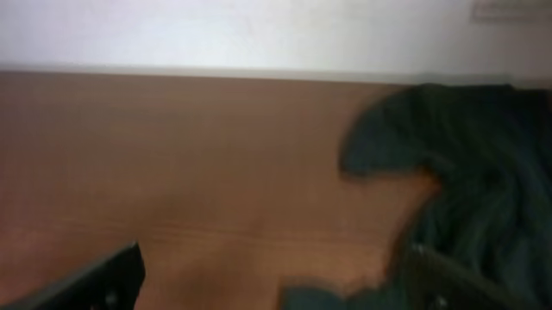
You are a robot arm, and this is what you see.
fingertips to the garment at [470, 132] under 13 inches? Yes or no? No
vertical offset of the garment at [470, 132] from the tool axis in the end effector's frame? 2.8 inches down
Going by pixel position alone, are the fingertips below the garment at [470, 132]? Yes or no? Yes
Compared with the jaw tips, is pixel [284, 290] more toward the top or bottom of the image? Bottom
